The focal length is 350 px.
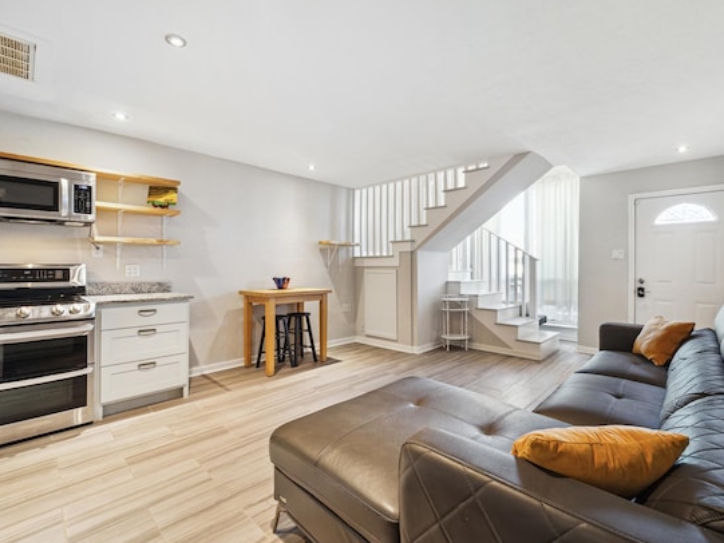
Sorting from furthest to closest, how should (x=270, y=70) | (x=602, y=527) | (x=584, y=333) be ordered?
(x=584, y=333) → (x=270, y=70) → (x=602, y=527)

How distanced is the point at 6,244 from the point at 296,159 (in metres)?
2.63

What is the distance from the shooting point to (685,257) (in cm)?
398

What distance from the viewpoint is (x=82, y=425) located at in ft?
8.40

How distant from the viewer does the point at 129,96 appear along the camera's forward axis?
2560 millimetres

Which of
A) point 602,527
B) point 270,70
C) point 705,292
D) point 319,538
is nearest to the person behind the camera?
point 602,527

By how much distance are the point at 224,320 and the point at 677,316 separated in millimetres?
5184

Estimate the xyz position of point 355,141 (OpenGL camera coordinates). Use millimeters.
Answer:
(-68, 1296, -3466)

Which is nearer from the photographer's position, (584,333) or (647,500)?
(647,500)

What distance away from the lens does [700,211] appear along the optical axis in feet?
12.7

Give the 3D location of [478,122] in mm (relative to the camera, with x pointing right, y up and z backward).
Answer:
(999, 1283, -3004)

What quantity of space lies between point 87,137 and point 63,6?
68.0 inches

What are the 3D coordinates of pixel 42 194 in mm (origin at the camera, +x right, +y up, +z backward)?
(-2462, 593, -2686)

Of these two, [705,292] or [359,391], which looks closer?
[359,391]

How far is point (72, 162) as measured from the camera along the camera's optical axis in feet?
9.92

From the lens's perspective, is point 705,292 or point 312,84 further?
point 705,292

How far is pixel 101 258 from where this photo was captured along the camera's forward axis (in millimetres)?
3150

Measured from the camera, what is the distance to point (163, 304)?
2.98m

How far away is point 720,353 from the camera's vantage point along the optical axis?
177 cm

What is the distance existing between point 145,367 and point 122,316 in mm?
455

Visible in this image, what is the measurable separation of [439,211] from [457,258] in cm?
172

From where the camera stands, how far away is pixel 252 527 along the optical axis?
1.59 m

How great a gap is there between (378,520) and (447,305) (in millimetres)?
4182
